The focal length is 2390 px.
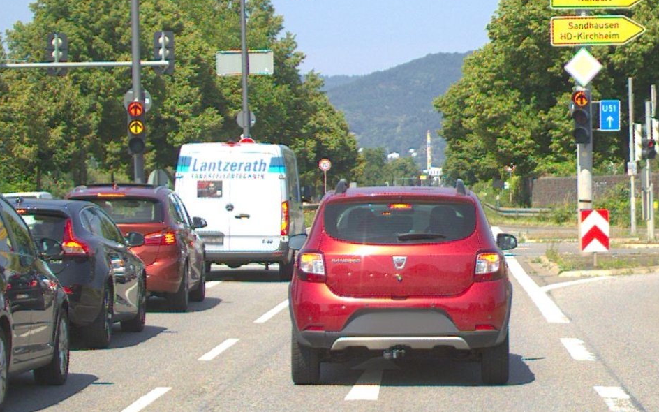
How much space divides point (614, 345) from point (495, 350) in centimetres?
474

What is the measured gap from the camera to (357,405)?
16.8m

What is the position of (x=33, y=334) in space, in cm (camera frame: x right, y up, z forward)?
(-203, -88, 1657)

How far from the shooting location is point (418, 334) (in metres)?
18.0

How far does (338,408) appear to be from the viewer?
16699 millimetres

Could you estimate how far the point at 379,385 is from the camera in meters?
18.5

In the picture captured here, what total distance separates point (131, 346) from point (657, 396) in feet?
22.9

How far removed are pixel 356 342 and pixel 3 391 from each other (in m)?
3.20

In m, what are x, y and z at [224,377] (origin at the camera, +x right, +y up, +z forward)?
(-0.85, -1.38, 19.36)

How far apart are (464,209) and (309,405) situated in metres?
2.36

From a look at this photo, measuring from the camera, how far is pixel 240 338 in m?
24.1

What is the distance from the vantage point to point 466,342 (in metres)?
18.0

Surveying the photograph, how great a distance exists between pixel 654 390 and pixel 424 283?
1929mm

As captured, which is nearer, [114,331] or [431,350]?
[431,350]

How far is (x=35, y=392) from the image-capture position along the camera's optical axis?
17942 millimetres

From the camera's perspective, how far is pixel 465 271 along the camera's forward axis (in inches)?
712

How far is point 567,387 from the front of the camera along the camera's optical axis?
1830 centimetres

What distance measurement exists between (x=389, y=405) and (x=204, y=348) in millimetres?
6226

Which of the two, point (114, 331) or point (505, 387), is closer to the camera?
point (505, 387)

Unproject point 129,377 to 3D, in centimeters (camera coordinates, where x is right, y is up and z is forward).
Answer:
(-162, -138, 1945)
